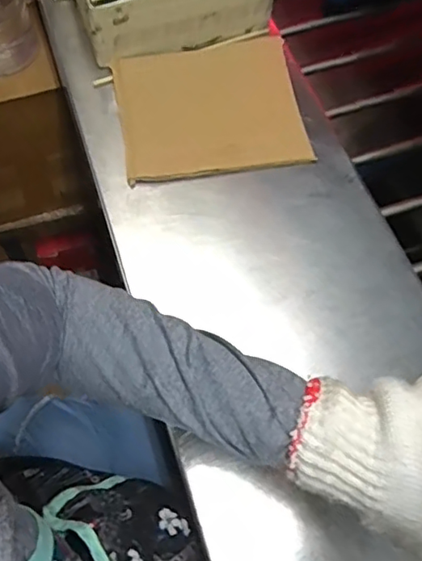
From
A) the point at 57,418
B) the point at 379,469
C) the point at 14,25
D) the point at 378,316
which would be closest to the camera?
the point at 379,469

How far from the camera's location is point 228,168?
537 millimetres

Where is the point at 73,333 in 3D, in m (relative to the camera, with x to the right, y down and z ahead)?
(-0.084, 0.032, 0.342)

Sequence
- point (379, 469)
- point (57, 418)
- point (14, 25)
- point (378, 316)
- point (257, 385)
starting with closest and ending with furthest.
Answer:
point (379, 469)
point (257, 385)
point (378, 316)
point (57, 418)
point (14, 25)

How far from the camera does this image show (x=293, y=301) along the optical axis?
1.605ft

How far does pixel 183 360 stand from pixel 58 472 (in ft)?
0.604

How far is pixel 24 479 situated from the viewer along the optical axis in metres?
0.427

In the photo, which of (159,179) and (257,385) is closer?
(257,385)

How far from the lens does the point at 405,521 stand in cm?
29.8

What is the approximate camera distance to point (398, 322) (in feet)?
1.578

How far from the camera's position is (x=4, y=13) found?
63.1cm

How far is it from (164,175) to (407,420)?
31.5 cm

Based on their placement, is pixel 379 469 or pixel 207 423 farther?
pixel 207 423

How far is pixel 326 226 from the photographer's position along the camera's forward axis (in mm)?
515

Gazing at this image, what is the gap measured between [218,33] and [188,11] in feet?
0.181

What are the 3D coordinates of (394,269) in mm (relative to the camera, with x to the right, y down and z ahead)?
(152, -11, 497)

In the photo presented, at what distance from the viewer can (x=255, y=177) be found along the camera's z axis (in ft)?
1.752

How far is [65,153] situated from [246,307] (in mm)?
432

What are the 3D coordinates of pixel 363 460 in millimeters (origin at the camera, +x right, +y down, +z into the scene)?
(74, 88, 300)

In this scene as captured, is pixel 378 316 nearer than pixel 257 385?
No

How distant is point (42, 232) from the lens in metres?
0.973

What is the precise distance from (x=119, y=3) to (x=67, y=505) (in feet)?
1.435

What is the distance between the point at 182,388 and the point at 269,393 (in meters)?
0.050
